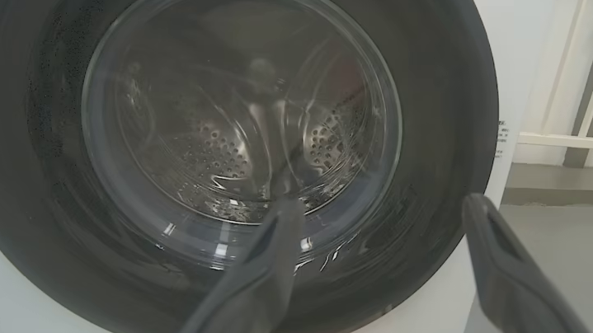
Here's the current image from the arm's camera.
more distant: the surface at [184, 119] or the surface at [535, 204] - The surface at [535, 204].
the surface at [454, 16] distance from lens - 13.6 in.
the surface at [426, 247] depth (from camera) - 17.9 in.
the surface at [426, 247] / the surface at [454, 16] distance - 10.2 in.
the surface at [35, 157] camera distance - 16.5 in.
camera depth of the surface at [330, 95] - 17.6 in.
